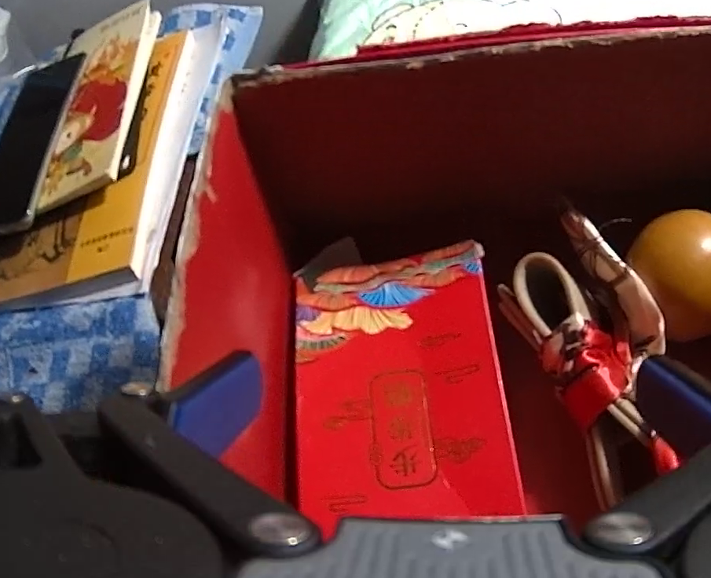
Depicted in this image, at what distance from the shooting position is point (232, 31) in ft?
1.62

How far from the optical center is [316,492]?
0.21 m

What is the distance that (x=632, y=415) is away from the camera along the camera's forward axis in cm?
19.2

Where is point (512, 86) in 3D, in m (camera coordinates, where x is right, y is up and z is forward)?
(0.057, 0.074, 0.200)

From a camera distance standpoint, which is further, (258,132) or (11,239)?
(11,239)

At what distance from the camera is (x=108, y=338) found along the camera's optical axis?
13.39 inches

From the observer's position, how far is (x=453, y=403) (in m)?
0.21

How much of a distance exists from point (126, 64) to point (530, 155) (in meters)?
0.34

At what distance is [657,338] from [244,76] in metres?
0.19

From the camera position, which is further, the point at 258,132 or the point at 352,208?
the point at 352,208

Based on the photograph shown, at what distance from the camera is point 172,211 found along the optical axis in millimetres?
383

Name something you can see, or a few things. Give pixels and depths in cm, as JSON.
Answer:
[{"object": "blue checkered cloth", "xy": [5, 371], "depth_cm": 34.6}, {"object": "brown gourd", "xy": [704, 276], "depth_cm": 20.6}, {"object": "red packet", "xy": [405, 386], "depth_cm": 22.3}, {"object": "dark phone", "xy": [20, 151], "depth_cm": 39.5}, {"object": "red cardboard box", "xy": [248, 245], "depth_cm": 21.7}]

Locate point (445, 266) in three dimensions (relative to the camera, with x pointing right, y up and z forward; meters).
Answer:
(0.038, 0.009, 0.244)

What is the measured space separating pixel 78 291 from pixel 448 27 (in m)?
0.33

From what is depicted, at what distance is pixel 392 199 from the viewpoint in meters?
0.26

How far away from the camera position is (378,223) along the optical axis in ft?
0.89

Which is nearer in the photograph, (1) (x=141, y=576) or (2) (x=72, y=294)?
(1) (x=141, y=576)

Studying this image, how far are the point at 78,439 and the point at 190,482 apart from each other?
3.1 cm
